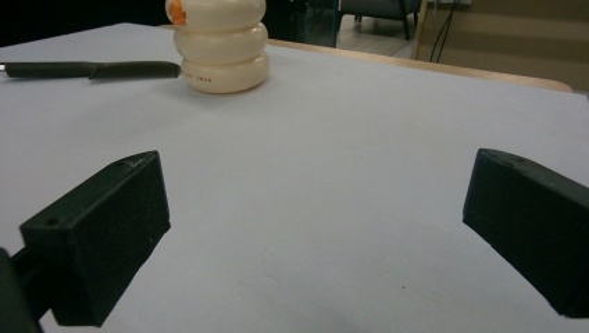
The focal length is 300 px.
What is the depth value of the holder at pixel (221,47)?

303 millimeters

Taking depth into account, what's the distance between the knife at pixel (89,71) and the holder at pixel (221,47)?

210 millimeters

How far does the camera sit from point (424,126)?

270 millimeters

